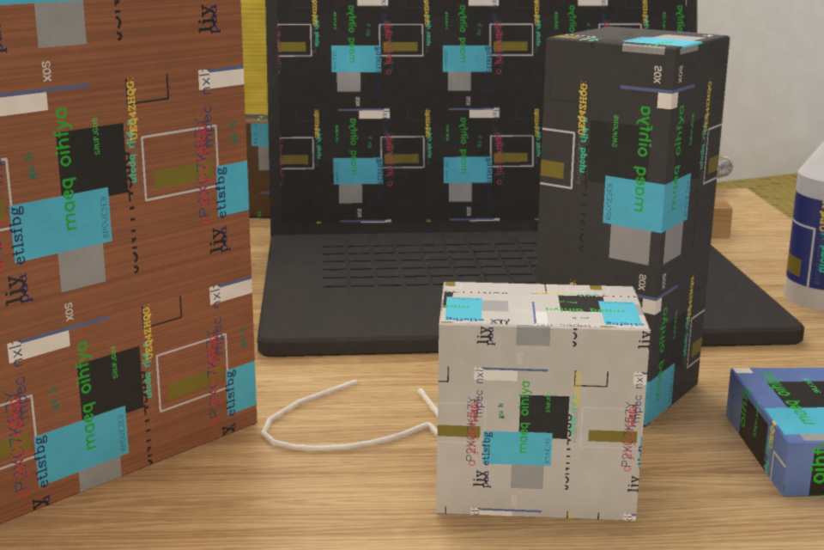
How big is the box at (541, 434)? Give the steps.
True size ≈ 10.6 cm
Endpoints: (539, 516), (545, 284)
Size in pixels = sqrt((545 - 539)^2 + (516 - 284)^2) = 232 px
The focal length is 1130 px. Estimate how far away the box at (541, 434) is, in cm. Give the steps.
Depth = focal length * true size / size in pixels = 1130 * 10.6 / 232 = 51.6 cm
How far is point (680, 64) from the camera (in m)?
0.546
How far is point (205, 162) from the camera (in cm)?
54.0
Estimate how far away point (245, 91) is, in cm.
137.6
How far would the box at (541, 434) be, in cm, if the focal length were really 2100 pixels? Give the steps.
Depth = focal length * true size / size in pixels = 2100 * 10.6 / 232 = 95.9 cm
